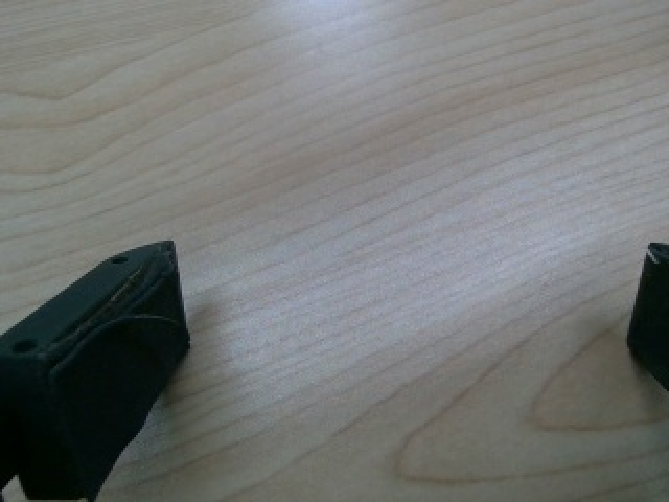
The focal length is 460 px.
> I need to know: is the surface at [220, 285] over 8 inches from the camera?
No.
> does the camera sit more than 2 inches from the surface at [283, 277]
Yes.
> As seen in the photo, which lies farther from the camera: the surface at [134, 333] or the surface at [511, 304]?
The surface at [511, 304].
> Give me the depth of the surface at [197, 482]. Use inches.
3.4 inches.
> What is the distance between the camera and the surface at [373, 463]? Use inches.
3.4 inches.
